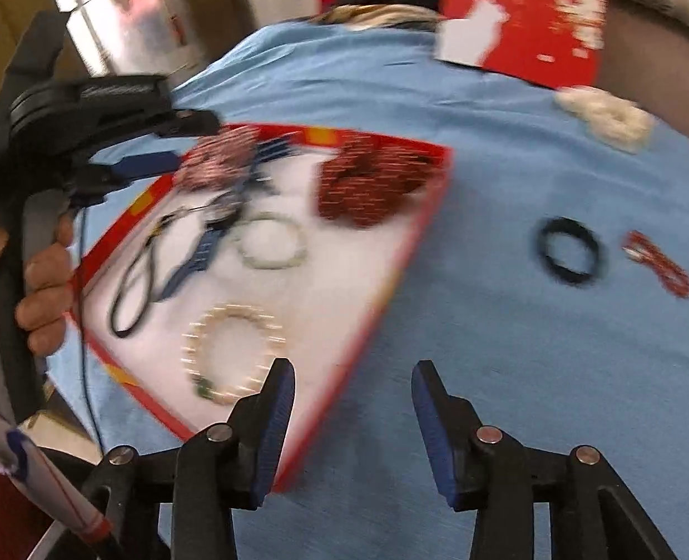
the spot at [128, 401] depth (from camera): 7in
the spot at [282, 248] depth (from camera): 9in
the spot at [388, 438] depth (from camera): 6in
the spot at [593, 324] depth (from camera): 7in
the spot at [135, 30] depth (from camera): 25in
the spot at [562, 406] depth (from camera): 6in
